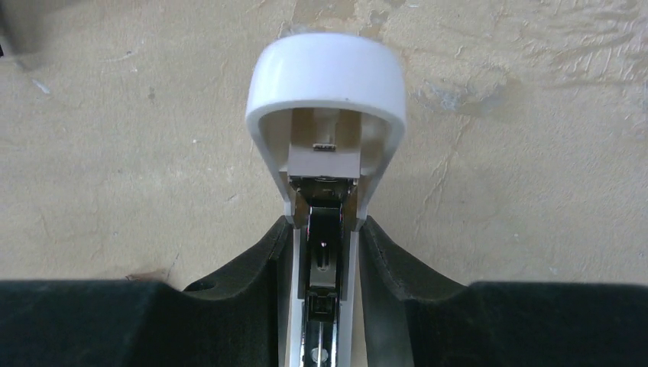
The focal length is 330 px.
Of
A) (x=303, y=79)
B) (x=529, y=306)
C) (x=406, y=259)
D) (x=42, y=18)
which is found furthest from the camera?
(x=42, y=18)

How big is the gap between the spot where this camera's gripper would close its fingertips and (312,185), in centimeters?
4.6

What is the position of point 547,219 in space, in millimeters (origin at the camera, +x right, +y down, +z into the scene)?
(111, 15, 168)

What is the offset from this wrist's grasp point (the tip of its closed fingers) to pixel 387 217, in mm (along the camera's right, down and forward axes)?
(31, -1, 18)

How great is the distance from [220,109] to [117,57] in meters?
0.06

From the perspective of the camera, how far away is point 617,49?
15.9cm

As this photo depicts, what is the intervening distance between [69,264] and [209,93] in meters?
0.11

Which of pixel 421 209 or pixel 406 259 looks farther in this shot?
pixel 421 209

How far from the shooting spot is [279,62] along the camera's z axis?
0.07 metres

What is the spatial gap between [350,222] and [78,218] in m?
0.14

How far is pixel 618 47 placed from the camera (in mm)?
159

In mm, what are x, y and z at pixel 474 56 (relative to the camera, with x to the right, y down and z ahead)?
(70, -64, 159)

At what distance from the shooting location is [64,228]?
0.17m

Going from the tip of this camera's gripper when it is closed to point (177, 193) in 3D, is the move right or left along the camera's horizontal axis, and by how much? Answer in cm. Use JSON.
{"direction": "left", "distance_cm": 7.4}

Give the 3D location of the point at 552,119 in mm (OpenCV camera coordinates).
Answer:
(110, -34, 163)

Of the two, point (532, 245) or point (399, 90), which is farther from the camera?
point (532, 245)

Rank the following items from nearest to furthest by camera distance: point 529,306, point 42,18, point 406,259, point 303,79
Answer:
point 529,306
point 303,79
point 406,259
point 42,18

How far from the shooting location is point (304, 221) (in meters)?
0.13

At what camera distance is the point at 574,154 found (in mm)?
165

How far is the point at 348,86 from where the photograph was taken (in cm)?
7.0

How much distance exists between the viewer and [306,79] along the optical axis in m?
0.07

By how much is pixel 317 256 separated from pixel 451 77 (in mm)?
107

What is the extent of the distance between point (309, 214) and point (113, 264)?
0.12m

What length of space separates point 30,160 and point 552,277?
27.2cm

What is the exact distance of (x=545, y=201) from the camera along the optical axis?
167 millimetres

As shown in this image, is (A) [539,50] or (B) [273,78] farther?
(A) [539,50]

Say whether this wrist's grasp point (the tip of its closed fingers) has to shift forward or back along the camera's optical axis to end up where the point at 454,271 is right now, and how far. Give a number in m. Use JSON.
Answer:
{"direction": "forward", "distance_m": 0.021}
